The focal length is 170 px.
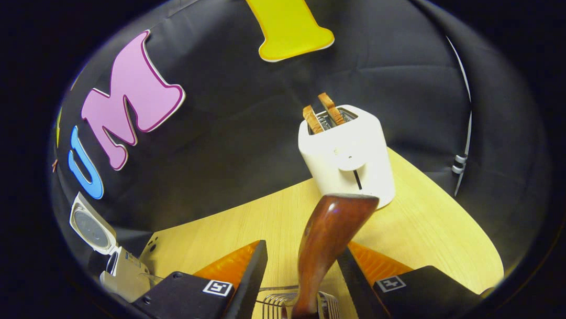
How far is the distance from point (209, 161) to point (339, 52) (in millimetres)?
410

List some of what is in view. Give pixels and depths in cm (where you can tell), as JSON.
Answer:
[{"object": "open cooker", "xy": [115, 271]}, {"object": "spoon", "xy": [324, 250], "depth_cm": 6.9}, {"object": "holder", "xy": [272, 318]}, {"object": "toaster", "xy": [347, 156], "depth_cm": 20.1}]

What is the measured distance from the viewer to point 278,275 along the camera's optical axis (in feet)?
0.698

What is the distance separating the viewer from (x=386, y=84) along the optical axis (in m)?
0.300

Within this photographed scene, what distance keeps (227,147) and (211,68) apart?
199 mm

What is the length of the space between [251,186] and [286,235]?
0.655ft

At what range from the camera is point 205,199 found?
45.4cm

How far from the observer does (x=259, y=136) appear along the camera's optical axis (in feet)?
1.217

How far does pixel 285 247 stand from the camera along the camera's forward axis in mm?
265

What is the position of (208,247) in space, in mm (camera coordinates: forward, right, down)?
(361, -207, 261)

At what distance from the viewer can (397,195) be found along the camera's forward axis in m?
0.246

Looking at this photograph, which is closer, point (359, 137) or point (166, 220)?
point (359, 137)

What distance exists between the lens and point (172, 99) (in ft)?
0.841

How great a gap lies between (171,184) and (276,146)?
0.317m

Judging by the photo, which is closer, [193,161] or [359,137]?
[359,137]

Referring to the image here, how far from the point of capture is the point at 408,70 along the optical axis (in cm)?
25.7

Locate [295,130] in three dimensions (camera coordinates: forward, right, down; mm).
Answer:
(380, 27, -76)

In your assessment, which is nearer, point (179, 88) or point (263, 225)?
point (179, 88)
